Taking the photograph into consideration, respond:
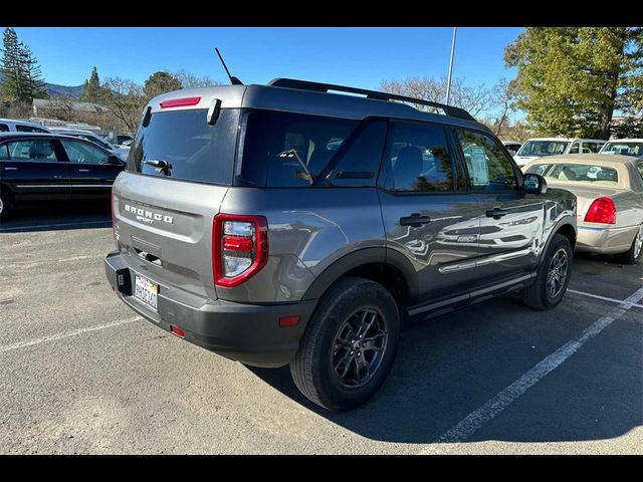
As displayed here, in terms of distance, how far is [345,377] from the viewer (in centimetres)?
282

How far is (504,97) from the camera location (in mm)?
33844

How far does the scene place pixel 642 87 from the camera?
18.6m

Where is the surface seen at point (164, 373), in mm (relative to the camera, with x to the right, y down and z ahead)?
(-1126, 946, 3139)

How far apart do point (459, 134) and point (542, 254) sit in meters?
1.76

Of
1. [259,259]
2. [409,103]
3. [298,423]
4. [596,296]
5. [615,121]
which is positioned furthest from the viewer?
[615,121]

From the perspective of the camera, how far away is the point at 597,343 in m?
3.95

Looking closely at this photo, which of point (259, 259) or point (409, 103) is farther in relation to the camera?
point (409, 103)

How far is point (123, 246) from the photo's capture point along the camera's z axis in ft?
10.4

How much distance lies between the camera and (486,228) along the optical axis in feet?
12.1

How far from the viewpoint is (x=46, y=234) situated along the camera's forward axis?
7.12m

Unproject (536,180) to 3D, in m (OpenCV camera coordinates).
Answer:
(2.03, -0.57, 4.14)

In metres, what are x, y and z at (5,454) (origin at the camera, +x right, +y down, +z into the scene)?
(-1.65, 1.12, 2.29)

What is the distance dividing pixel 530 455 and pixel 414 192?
1.75 metres

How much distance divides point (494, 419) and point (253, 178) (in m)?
2.11

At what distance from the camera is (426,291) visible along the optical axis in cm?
323

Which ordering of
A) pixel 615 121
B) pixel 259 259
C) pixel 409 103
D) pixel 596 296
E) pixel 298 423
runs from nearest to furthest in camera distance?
pixel 259 259
pixel 298 423
pixel 409 103
pixel 596 296
pixel 615 121

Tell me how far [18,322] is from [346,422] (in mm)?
3051

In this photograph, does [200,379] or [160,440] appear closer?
[160,440]

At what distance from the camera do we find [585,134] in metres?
21.0

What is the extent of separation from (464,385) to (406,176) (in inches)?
61.6

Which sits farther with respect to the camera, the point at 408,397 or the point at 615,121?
the point at 615,121

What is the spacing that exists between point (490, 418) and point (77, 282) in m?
4.42
